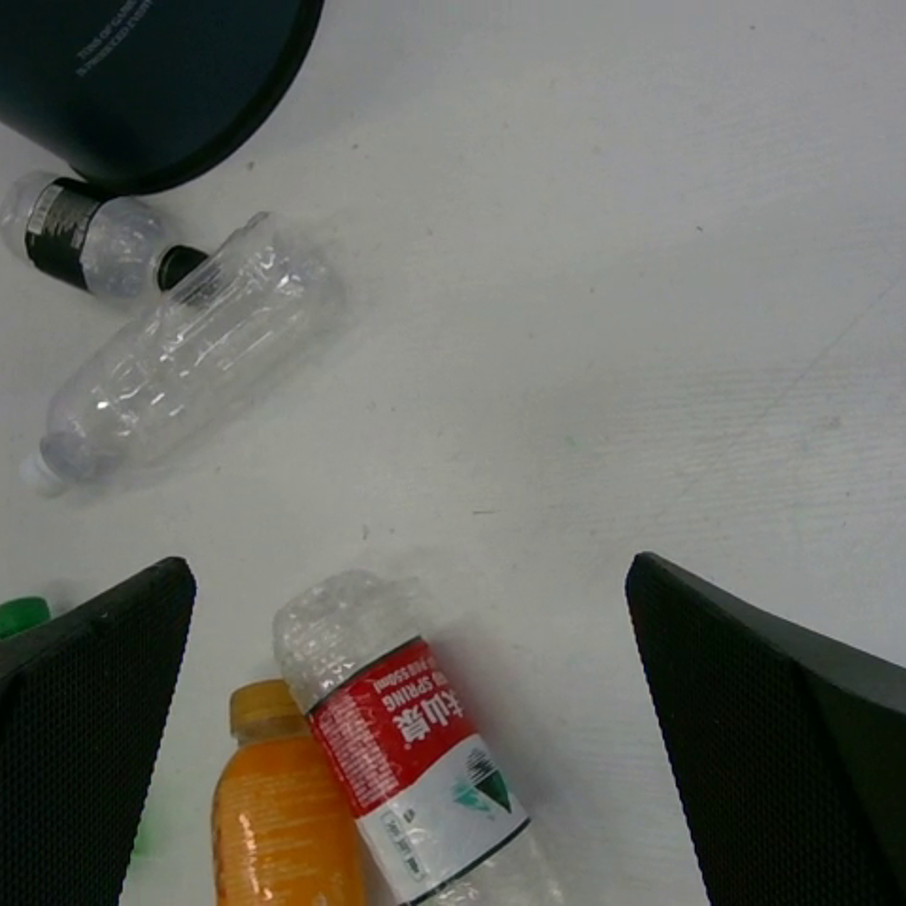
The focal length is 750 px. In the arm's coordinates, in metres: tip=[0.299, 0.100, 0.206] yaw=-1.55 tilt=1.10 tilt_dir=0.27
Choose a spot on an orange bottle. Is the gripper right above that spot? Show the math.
Orange bottle: at (282, 820)
Spot straight below the gripper: (607, 572)
Error right in the picture: about -0.126 m
Error up in the picture: about -0.103 m
Picture right, in the arm's axes = (cos(yaw), sin(yaw)) = (cos(-1.55), sin(-1.55)) = (0.021, -1.000)
Picture up, in the arm's axes = (-sin(yaw), cos(yaw)) = (1.000, 0.021)
Move = error right * picture right + error up * picture up = -0.126 * (0.021, -1.000) + (-0.103) * (1.000, 0.021) = (-0.106, 0.124) m
Target = tip + move = (0.299, 0.100) + (-0.106, 0.124) = (0.193, 0.224) m
Length of the move = sqrt((-0.106)^2 + 0.124^2) = 0.163 m
Lined up (within 0.02 m)? 0.163 >= 0.02, so no
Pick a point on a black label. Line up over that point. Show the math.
Black label: at (65, 208)
Spot straight below the gripper: (607, 572)
Error right in the picture: about -0.278 m
Error up in the picture: about 0.201 m
Picture right, in the arm's axes = (cos(yaw), sin(yaw)) = (cos(-1.55), sin(-1.55)) = (0.021, -1.000)
Picture up, in the arm's axes = (-sin(yaw), cos(yaw)) = (1.000, 0.021)
Move = error right * picture right + error up * picture up = -0.278 * (0.021, -1.000) + 0.201 * (1.000, 0.021) = (0.195, 0.282) m
Target = tip + move = (0.299, 0.100) + (0.195, 0.282) = (0.494, 0.382) m
Length of the move = sqrt(0.195^2 + 0.282^2) = 0.343 m
Lined up before moving (within 0.02 m)? 0.343 >= 0.02, so no
